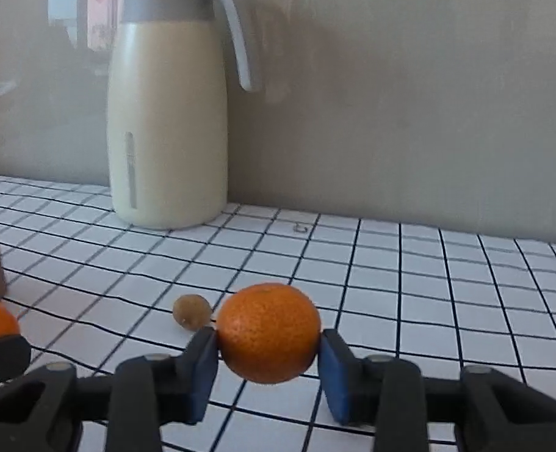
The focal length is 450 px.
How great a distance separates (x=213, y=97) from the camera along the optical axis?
0.453m

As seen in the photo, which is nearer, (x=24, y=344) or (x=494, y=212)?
(x=24, y=344)

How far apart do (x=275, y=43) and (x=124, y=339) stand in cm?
36.5

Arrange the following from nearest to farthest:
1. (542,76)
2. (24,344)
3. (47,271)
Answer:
(24,344)
(47,271)
(542,76)

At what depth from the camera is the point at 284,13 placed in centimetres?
48.2

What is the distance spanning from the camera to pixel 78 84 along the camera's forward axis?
574mm

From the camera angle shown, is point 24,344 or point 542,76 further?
point 542,76

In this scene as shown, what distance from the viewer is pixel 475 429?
73 millimetres

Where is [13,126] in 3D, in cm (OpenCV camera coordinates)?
(-42.1, -16.0, 62.5)

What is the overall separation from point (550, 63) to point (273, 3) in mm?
326

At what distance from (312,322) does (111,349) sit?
0.207 metres

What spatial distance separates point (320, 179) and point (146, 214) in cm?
20.8

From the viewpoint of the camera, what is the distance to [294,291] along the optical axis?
15.1cm

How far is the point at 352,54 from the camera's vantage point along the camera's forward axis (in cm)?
48.1

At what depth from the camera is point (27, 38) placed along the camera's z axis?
567 millimetres

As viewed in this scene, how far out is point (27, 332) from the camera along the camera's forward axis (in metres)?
0.302

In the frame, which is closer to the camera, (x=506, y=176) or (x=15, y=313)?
(x=15, y=313)

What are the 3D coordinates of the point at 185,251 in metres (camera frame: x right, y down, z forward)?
(-0.091, 0.025, 0.439)

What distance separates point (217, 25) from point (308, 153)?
18.4cm

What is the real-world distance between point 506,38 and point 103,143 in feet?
1.755

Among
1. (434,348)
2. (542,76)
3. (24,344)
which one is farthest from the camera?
(542,76)

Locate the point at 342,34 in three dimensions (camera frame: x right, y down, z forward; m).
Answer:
(0.073, -0.215, 0.476)

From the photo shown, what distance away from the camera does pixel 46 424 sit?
0.211ft
